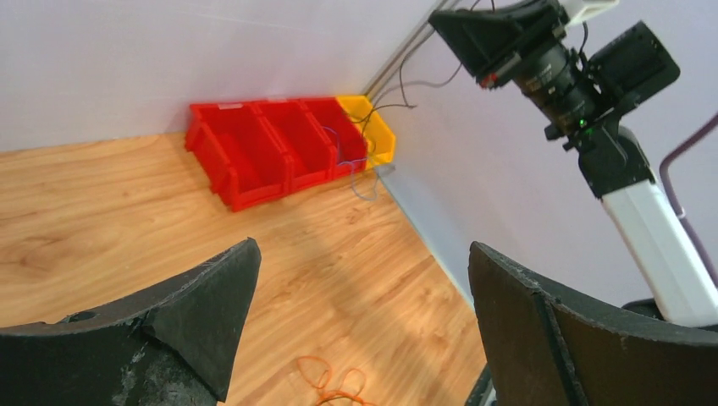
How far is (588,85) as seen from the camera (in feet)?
1.28

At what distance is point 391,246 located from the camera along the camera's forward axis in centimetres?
82.2

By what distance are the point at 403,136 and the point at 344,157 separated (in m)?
0.18

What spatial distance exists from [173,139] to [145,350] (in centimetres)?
63.4

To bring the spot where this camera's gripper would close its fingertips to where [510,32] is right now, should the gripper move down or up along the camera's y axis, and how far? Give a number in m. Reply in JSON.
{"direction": "up", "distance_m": 0.194}

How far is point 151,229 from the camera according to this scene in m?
0.52

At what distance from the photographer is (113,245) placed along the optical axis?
47.8 cm

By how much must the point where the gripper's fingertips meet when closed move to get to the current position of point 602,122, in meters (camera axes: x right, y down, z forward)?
(0.253, -0.107, 0.236)

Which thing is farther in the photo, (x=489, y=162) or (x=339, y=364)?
(x=489, y=162)

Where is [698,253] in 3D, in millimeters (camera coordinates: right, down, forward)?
(363, 51, 395)

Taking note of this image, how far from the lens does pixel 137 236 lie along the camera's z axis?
19.83 inches

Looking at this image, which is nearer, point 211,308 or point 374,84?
point 211,308

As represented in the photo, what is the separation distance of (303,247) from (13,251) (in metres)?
0.39

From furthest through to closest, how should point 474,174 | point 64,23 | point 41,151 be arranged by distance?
point 474,174, point 41,151, point 64,23

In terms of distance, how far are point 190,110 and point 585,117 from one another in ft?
1.83

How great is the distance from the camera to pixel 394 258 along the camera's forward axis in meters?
0.81

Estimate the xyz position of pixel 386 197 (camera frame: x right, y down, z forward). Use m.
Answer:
(0.052, -0.022, 0.908)

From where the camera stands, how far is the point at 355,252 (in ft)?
2.44

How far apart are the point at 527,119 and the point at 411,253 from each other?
385 millimetres

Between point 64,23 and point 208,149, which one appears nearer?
point 64,23

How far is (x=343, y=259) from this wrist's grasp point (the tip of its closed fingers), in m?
0.57

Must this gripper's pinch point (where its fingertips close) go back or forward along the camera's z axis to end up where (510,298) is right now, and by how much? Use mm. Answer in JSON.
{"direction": "back", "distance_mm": 42}

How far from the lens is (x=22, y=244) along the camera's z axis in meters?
0.42

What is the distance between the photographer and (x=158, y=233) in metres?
0.52

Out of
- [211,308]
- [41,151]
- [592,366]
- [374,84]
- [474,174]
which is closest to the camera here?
[592,366]

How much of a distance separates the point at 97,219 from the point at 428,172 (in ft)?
2.28

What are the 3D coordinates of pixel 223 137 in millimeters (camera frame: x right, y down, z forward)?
(-265, -129, 682)
